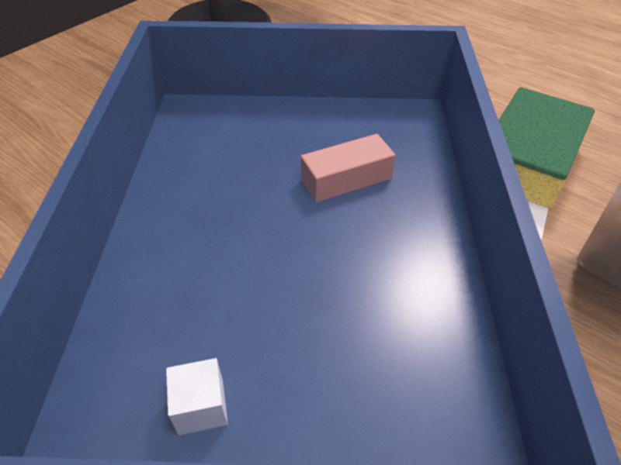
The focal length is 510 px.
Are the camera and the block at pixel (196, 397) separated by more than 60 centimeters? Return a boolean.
false
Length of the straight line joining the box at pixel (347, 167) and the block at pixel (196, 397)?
21 centimeters
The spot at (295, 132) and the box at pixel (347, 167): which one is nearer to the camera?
the box at pixel (347, 167)
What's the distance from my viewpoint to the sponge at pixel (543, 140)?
42 centimeters
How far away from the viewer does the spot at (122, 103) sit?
41 centimeters
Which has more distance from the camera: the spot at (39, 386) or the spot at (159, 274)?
the spot at (159, 274)
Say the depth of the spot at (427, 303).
35 centimeters
